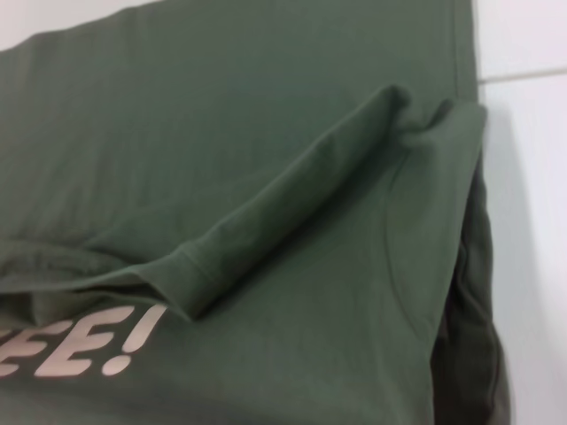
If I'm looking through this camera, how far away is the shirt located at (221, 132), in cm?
37.2 centimeters
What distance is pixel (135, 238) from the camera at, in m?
0.348 meters
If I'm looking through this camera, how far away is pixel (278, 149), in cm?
34.6 centimeters
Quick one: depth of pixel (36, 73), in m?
0.487 meters
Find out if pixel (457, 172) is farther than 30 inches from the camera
no
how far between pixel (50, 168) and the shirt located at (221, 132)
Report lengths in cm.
14.4 centimeters
